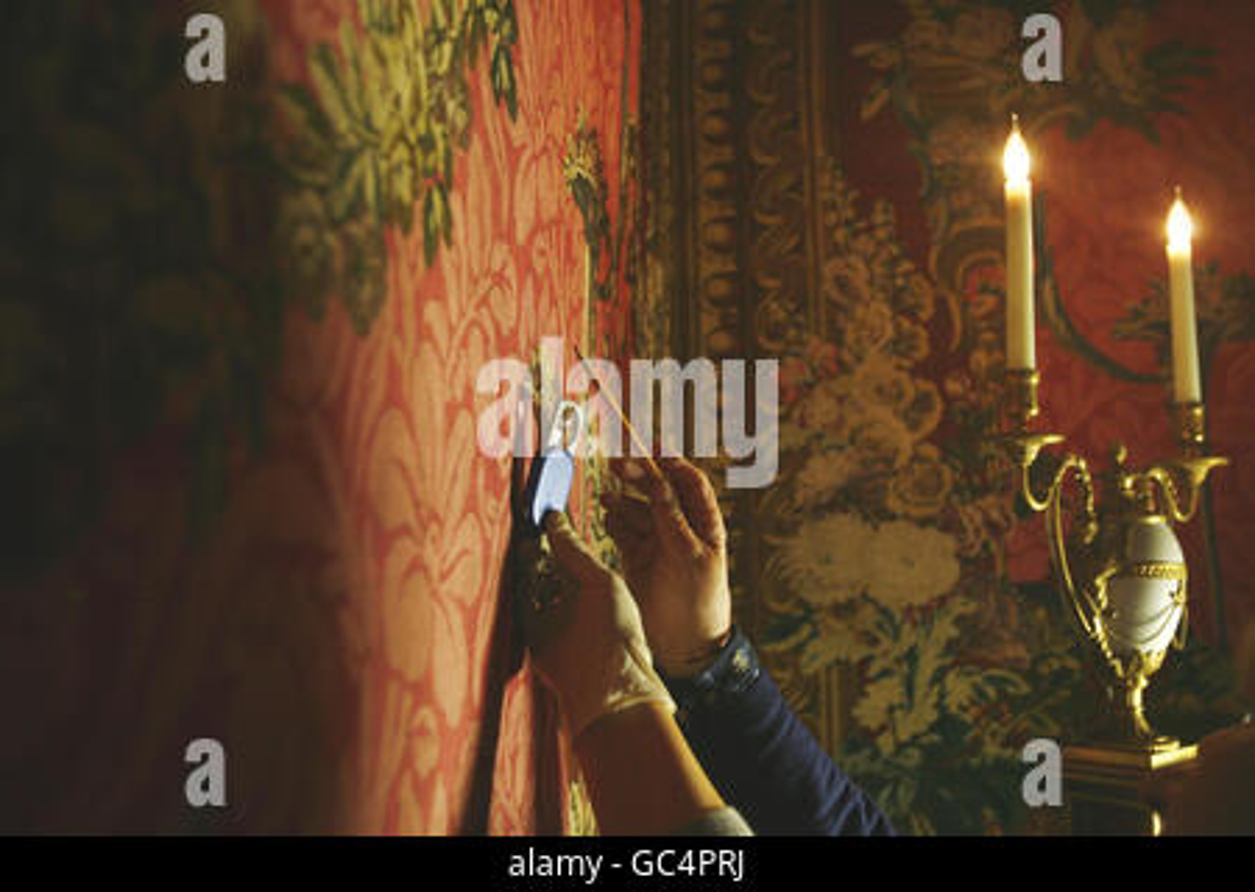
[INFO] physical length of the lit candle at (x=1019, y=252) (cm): 22
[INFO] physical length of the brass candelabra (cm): 38
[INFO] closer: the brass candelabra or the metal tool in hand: metal tool in hand
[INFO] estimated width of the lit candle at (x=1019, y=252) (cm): 2
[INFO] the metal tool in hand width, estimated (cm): 3
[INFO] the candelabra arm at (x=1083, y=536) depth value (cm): 162
